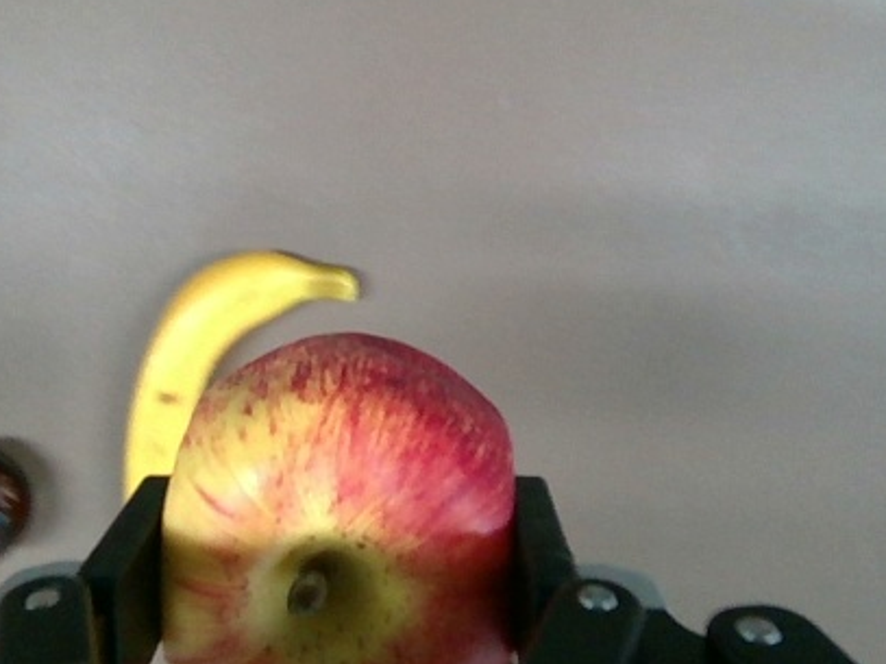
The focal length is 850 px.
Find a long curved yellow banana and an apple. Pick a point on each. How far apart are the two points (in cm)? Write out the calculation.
Long curved yellow banana: at (244, 290), depth ≈ 43.0 cm
Apple: at (340, 497), depth ≈ 13.3 cm
Gap across the image ≈ 6.8 cm
Depth gap = 43.0 - 13.3 = 29.7 cm
Total distance = √(gap across the image² + depth gap²) = √(6.8² + 29.7²) = 30.5 cm
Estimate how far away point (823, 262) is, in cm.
48.2
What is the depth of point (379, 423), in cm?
13.8
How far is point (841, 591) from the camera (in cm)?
49.1
